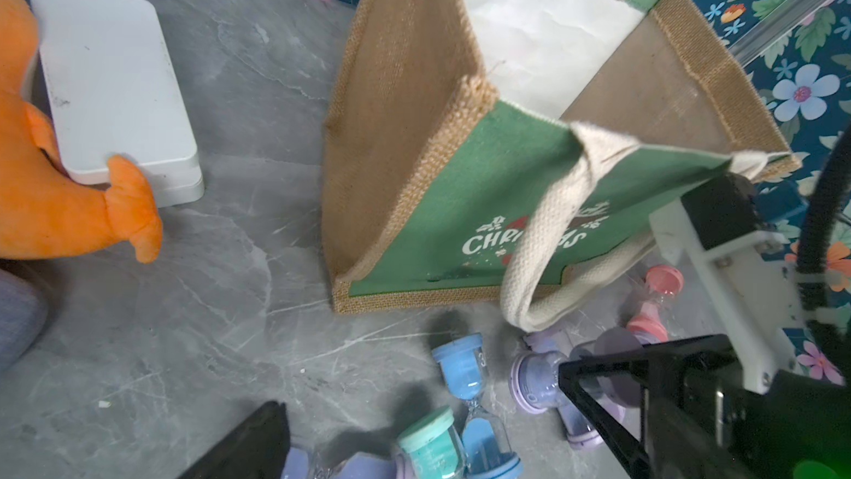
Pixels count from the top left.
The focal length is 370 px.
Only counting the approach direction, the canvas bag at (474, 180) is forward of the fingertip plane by 9 centimetres.
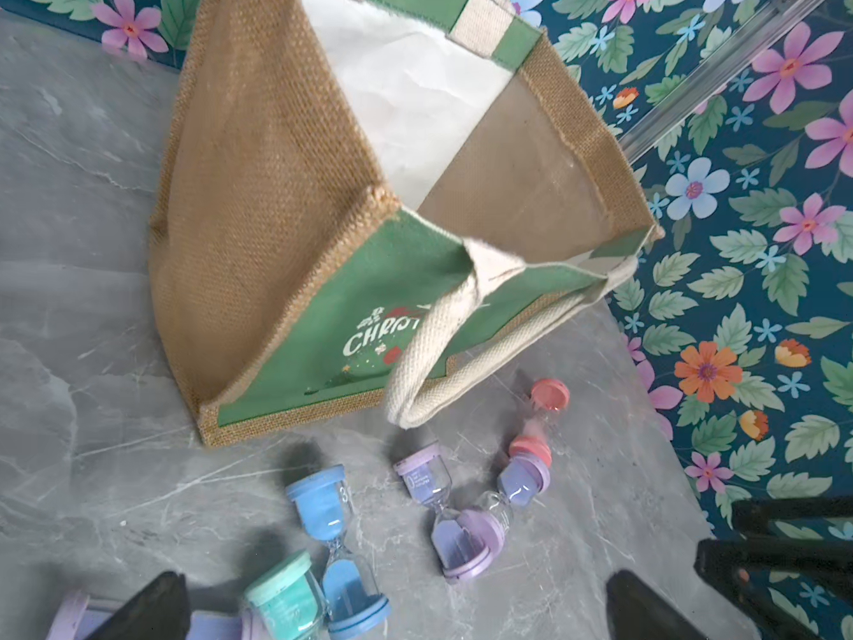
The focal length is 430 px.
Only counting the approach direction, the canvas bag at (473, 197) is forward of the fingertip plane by 35 centimetres.
